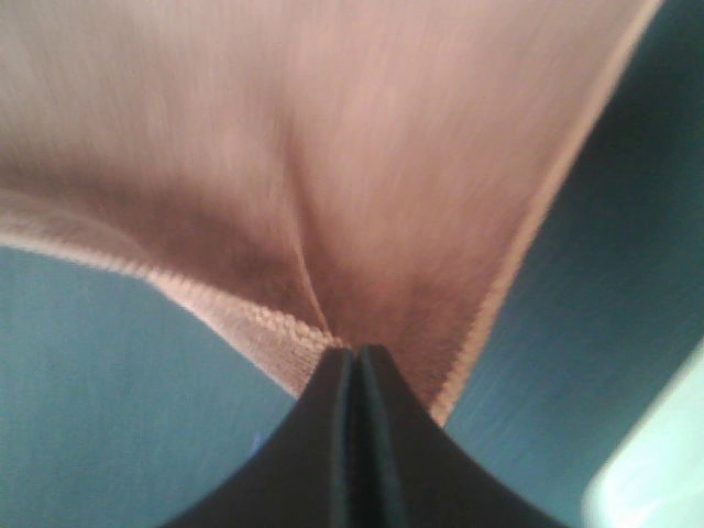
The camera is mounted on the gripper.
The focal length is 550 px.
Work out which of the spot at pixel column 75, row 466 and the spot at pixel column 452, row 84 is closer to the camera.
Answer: spot at pixel column 452, row 84
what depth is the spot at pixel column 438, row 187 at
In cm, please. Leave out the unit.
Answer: 24.3
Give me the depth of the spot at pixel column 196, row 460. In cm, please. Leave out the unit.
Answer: 29.4
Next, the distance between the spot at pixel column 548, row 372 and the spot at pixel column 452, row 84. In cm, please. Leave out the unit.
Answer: 14.0
